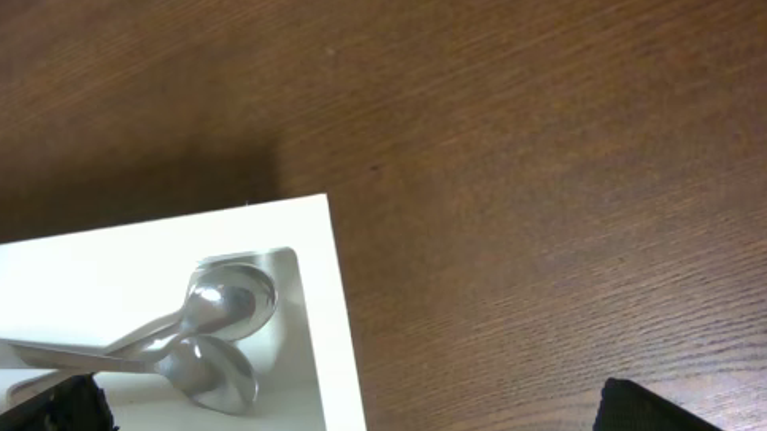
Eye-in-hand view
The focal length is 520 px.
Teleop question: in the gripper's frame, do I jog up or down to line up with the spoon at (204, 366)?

down

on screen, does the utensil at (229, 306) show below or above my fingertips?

above

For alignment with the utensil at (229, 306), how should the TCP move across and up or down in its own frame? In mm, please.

left 63; down 86

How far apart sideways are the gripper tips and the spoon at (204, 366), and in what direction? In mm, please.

left 77

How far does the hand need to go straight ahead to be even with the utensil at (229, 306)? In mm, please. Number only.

155

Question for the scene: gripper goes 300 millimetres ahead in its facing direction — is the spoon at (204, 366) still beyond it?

no

